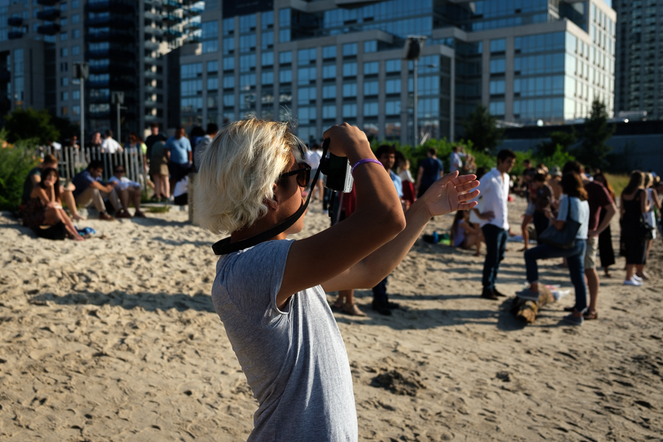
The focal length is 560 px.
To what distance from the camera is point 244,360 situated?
5.23 feet

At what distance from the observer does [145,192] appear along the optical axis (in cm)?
1366

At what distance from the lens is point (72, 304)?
6168 millimetres

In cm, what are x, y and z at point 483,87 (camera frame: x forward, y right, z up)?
(6731, 1838, 1609)

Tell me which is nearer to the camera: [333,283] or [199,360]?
[333,283]

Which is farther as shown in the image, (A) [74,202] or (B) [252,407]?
(A) [74,202]

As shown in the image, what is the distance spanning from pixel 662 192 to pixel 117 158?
13.4m

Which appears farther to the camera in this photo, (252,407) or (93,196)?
(93,196)

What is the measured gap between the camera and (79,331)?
213 inches

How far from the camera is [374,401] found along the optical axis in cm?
438

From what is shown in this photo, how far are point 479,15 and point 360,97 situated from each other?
1946cm

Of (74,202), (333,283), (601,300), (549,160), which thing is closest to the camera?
(333,283)

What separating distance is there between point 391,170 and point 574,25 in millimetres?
67608

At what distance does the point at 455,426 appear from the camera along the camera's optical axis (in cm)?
402

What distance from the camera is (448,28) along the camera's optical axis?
67.2 meters

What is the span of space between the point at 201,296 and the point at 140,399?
286 cm

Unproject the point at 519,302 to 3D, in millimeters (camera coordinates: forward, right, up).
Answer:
(6992, 2358, -1023)

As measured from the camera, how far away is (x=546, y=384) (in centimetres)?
484

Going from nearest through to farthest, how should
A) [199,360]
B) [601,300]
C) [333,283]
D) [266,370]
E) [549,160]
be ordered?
[266,370]
[333,283]
[199,360]
[601,300]
[549,160]

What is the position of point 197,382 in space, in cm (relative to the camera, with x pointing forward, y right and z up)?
(454, -109, -131)

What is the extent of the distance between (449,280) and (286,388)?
7.83 m

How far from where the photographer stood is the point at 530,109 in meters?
64.8

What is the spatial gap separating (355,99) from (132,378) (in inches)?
2632
